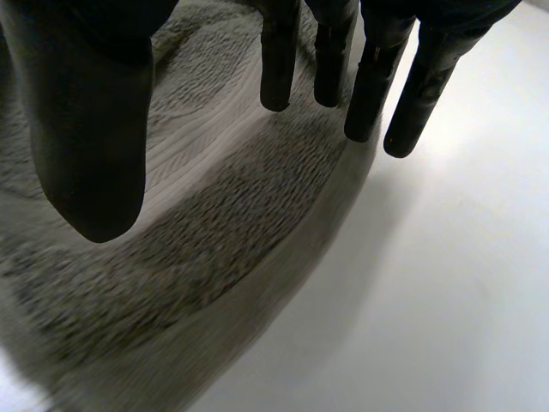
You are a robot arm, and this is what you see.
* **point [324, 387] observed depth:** 12.4 cm
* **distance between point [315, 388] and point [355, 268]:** 5.3 cm
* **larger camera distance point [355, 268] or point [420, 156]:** Point [420, 156]
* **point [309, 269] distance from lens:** 14.9 cm
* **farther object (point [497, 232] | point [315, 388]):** Point [497, 232]
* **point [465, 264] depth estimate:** 16.5 cm
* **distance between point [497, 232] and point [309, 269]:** 11.3 cm
